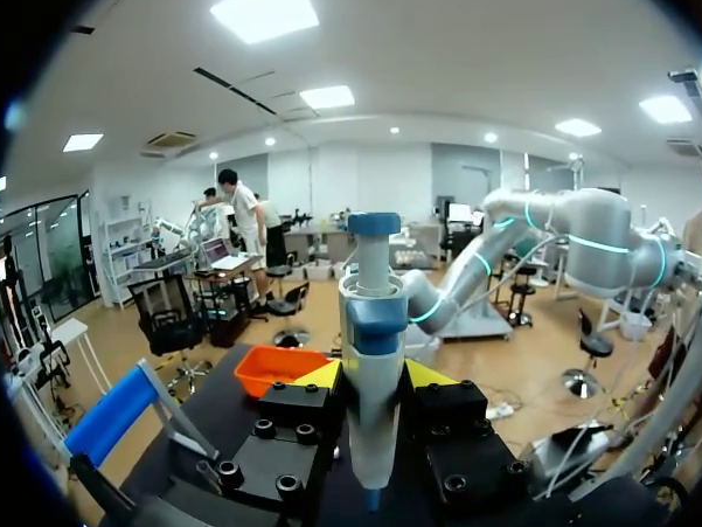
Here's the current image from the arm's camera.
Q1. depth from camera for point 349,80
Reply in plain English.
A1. Point 349,80 sits about 2.20 meters away.

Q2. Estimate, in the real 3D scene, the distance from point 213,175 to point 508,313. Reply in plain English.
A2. I get 7.04 meters.

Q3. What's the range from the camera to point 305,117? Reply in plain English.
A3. Looks like 3.41 meters.

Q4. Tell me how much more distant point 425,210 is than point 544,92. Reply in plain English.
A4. About 3.47 meters.

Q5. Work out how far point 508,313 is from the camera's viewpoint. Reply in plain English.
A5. I'd say 2.24 meters.

